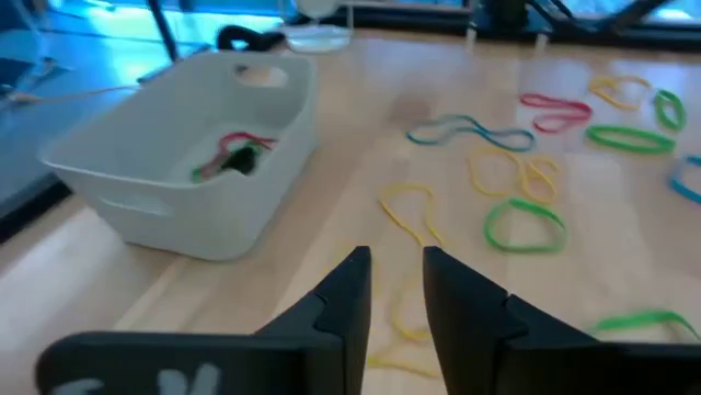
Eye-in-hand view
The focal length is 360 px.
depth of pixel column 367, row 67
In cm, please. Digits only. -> 52.0
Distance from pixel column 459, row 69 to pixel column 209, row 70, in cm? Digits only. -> 33.4
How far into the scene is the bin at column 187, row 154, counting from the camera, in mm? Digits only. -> 361
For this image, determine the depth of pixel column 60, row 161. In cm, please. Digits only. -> 23.9
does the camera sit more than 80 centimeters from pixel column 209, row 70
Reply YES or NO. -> NO.
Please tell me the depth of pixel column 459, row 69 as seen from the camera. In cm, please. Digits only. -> 50.2
